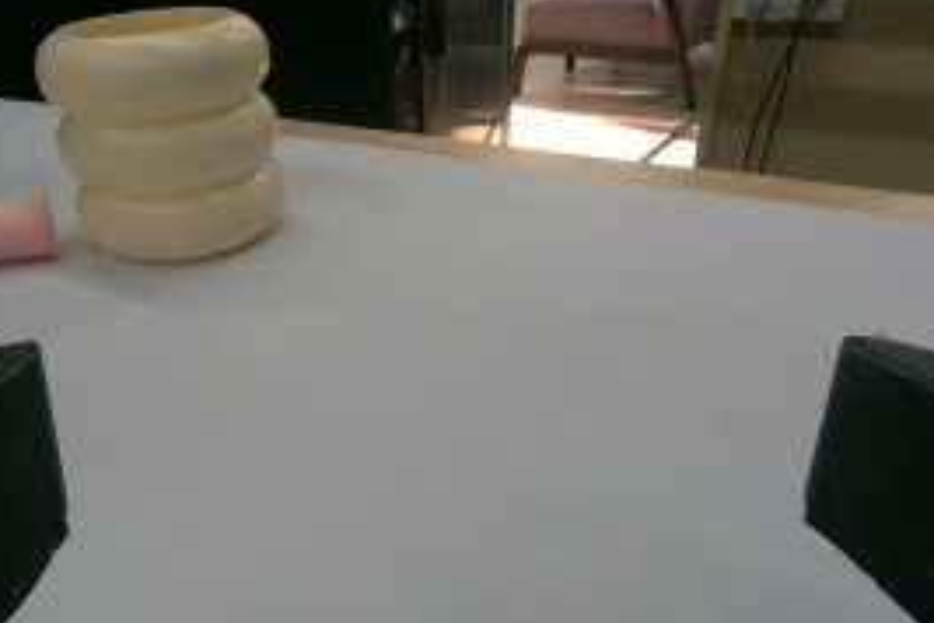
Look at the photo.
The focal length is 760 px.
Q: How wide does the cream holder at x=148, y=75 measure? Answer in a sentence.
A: I'd estimate 3.9 inches.
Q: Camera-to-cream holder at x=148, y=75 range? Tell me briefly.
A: Roughly 12.2 inches from the viewpoint.
